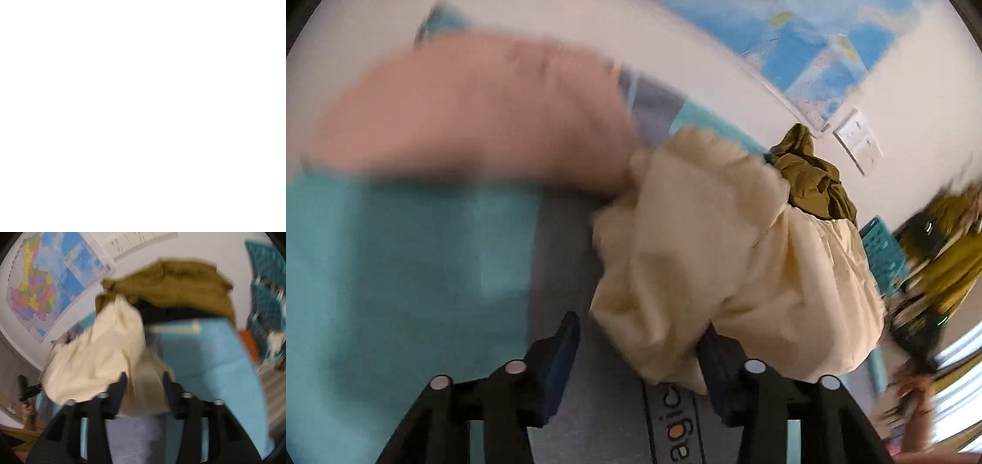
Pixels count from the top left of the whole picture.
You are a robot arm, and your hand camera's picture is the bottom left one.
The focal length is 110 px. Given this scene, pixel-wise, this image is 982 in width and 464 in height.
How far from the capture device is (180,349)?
17.4 cm

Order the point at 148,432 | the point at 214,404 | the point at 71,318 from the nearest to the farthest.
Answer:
1. the point at 214,404
2. the point at 148,432
3. the point at 71,318

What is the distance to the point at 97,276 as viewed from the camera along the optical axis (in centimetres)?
34.7

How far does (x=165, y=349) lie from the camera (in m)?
0.186

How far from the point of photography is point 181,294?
202 millimetres

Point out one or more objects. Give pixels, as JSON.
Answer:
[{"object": "coloured map", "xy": [45, 285]}]

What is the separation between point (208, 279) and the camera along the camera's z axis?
210mm

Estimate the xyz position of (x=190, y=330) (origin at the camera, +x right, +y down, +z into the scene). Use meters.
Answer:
(0.086, -0.034, 0.191)

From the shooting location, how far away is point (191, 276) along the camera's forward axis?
0.737ft

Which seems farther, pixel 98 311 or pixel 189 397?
pixel 98 311

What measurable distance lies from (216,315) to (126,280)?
0.833 ft

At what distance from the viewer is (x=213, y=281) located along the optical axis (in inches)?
8.15

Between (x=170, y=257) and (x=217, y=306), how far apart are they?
0.951 ft

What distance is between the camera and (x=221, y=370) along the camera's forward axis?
0.117 metres

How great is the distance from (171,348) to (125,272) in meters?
0.352

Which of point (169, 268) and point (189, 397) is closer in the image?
point (189, 397)

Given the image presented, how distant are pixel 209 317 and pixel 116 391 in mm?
204

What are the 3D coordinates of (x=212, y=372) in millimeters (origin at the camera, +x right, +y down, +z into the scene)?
(91, 31, 124)
